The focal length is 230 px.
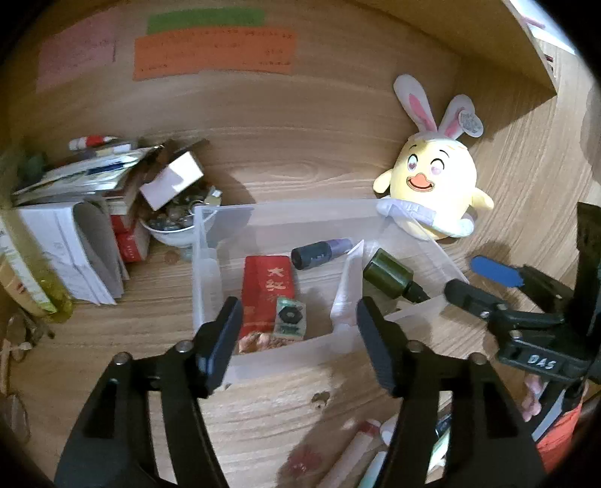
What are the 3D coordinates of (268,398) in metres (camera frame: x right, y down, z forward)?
(-0.027, 0.134, 0.165)

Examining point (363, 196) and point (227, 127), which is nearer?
point (227, 127)

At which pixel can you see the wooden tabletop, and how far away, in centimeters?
[263,405], 15.9 centimeters

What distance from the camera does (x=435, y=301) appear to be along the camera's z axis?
0.175 metres

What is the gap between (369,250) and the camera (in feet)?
1.063

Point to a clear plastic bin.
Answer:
[280, 222]

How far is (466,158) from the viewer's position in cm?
27.2

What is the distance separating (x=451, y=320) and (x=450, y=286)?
15.6 cm

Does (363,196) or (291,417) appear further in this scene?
(363,196)

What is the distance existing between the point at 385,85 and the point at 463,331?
38.1cm

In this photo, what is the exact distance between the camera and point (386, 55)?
0.249 metres

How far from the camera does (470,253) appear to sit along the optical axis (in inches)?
13.85

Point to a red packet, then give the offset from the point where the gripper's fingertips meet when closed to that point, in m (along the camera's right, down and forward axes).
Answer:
(267, 289), offset (-0.033, 0.014, 0.107)

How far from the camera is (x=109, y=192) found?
166mm

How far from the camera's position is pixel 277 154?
32.2cm

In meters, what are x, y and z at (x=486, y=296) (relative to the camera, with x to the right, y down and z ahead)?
(0.128, 0.037, 0.117)

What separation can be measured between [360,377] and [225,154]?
0.318m

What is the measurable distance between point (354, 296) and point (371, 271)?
1.55 inches

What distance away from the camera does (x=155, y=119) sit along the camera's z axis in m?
0.223
